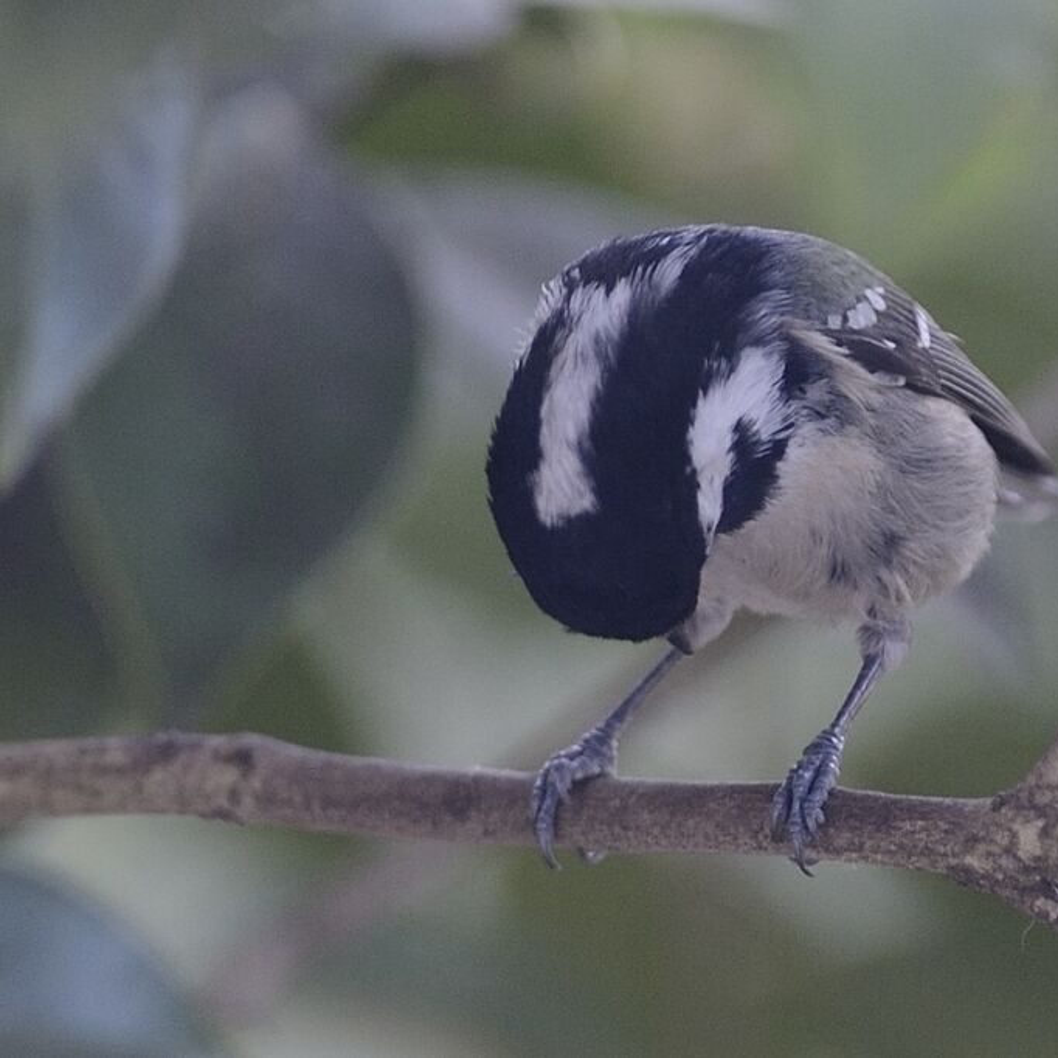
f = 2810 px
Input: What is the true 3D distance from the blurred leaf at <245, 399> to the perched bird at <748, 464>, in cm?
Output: 10.7 cm.
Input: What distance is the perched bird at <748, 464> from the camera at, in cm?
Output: 28.5 cm.
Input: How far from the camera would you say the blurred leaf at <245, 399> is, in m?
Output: 0.368 m.
